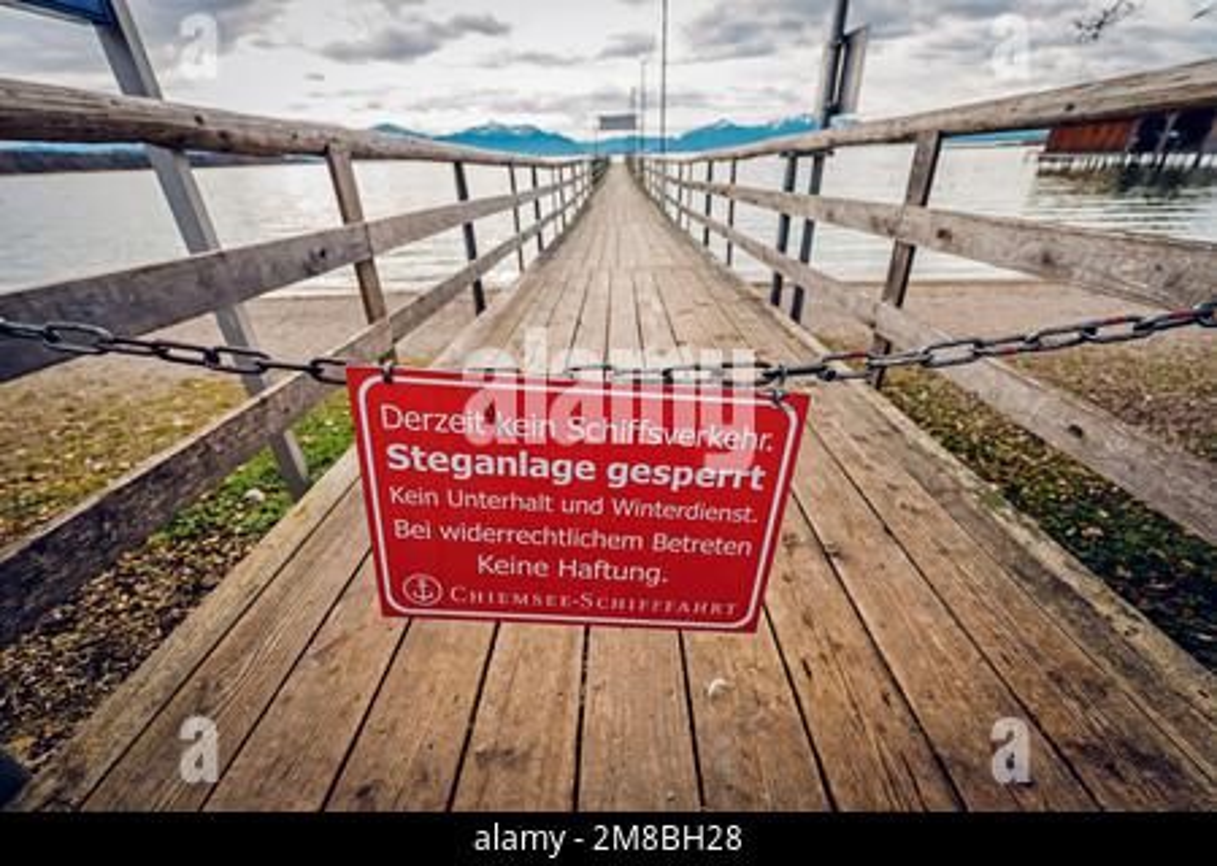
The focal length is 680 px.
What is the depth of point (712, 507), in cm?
144.1
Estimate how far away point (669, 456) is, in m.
1.369
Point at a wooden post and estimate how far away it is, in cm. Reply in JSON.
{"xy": [907, 250], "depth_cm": 289.5}
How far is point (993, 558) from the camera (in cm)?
203.3
